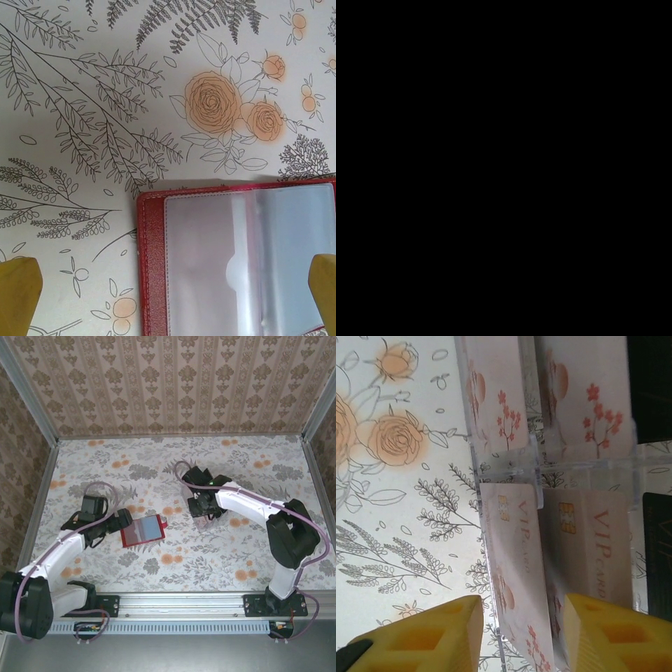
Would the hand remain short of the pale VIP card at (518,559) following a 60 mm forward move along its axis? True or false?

False.

